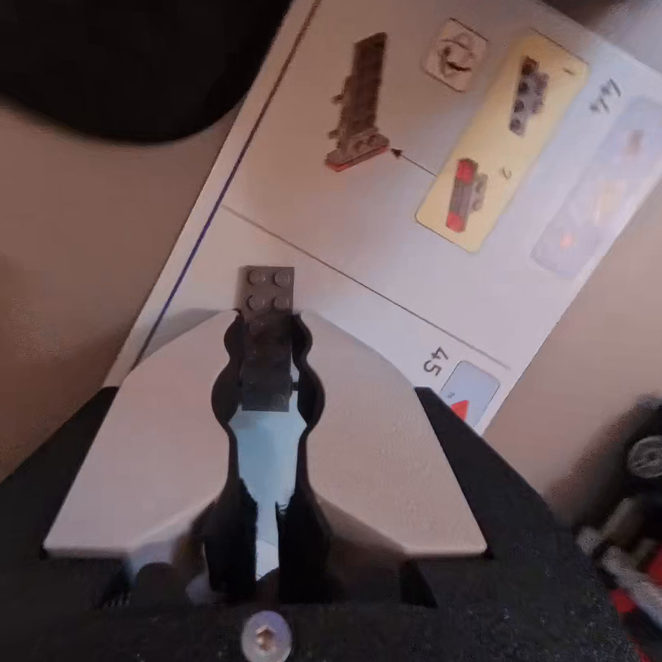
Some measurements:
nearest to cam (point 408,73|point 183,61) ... point 183,61
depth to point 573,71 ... 5.7in
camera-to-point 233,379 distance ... 4.1in
